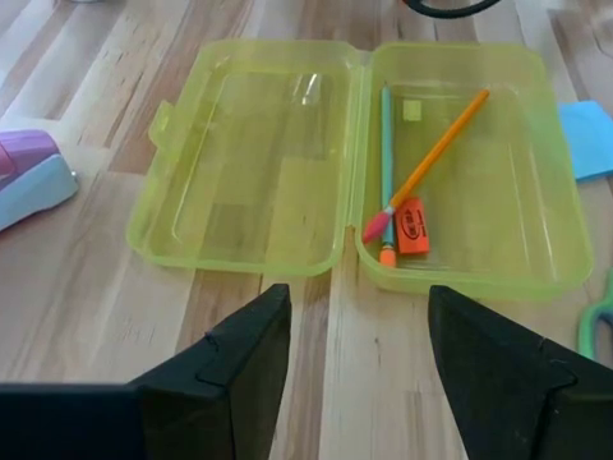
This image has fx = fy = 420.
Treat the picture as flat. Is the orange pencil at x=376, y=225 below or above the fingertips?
The orange pencil at x=376, y=225 appears above the fingertips in the picture.
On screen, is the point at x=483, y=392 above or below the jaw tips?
In the picture, the point at x=483, y=392 is below the jaw tips.
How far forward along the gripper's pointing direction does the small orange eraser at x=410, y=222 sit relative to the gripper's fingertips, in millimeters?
I'd say 175 millimeters.
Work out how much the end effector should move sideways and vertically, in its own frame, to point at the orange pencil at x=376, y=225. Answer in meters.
The gripper should go 0.020 meters to the right and 0.034 meters down.
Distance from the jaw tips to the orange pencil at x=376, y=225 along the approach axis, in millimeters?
It's 166 millimeters.
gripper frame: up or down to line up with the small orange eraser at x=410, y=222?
The gripper should go down.
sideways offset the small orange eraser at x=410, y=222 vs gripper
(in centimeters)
4.5 centimeters to the right or so.
